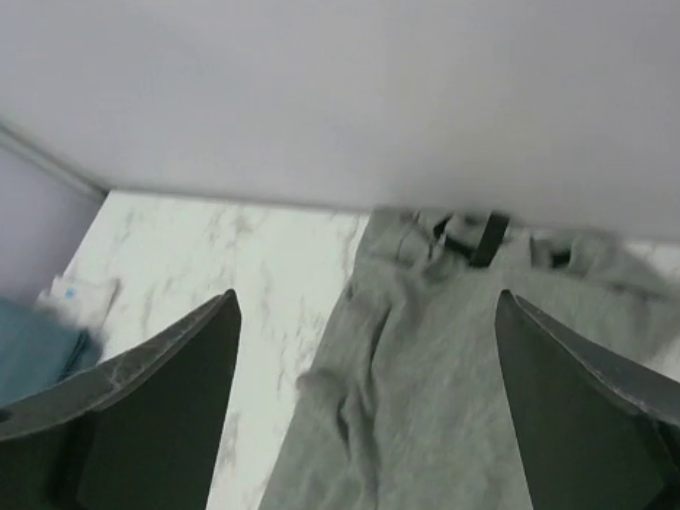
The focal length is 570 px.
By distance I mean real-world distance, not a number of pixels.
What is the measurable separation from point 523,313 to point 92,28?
1.414 ft

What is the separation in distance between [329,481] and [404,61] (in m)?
0.326

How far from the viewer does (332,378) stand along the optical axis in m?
0.489

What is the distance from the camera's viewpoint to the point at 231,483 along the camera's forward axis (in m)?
0.519

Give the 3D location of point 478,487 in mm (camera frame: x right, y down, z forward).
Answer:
(97, 161, 396)

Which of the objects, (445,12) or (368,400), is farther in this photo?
(368,400)

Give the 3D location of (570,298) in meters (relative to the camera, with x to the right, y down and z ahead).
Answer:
(0.175, 0.033, 0.422)

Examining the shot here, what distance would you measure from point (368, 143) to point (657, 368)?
26.0 centimetres

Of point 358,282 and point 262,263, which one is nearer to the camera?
point 358,282

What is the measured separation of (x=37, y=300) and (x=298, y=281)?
49.3 cm

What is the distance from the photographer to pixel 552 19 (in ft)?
0.828

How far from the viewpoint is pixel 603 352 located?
10.1 cm

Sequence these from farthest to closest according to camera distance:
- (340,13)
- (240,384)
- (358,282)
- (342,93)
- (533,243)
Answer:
(240,384) → (358,282) → (533,243) → (342,93) → (340,13)

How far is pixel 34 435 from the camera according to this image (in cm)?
6.6

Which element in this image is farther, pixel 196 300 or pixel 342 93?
pixel 196 300

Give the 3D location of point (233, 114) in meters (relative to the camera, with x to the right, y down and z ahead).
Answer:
(-0.091, -0.121, 0.486)

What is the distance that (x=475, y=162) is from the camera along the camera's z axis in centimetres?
40.2

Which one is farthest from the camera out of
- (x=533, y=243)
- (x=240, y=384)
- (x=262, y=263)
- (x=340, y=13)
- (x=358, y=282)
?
(x=262, y=263)

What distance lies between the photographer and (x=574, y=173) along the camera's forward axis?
1.201 feet

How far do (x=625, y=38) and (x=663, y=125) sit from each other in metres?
0.068

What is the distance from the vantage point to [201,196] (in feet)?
2.449

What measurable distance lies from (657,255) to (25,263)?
0.831 m

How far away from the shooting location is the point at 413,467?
1.402ft
